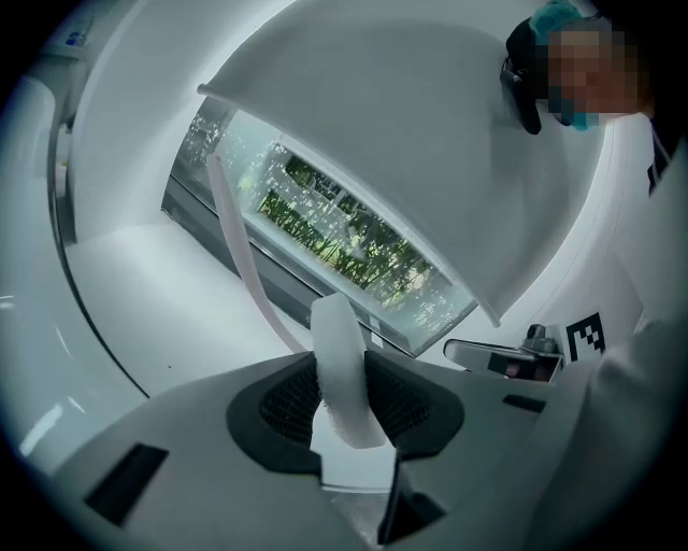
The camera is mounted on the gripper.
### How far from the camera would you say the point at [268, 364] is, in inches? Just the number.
2.8

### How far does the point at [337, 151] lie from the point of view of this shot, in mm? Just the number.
162

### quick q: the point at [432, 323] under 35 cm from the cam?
No.

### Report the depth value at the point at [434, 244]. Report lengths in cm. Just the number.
19.3

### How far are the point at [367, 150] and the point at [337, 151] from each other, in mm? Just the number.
35

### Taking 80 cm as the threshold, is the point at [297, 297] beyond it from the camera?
No.

